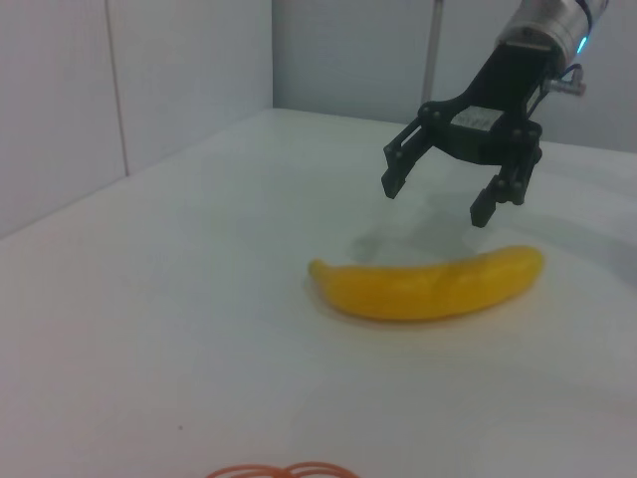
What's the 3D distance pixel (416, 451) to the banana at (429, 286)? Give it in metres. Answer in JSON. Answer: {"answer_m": 0.124}
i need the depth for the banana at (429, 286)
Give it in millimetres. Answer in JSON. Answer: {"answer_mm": 407}
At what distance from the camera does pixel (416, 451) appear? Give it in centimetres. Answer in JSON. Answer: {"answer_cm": 31.5}
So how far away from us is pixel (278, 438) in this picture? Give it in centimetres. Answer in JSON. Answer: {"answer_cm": 32.0}
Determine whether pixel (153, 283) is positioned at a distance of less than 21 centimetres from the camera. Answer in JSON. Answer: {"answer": false}
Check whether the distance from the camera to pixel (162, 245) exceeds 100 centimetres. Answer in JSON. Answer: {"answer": false}
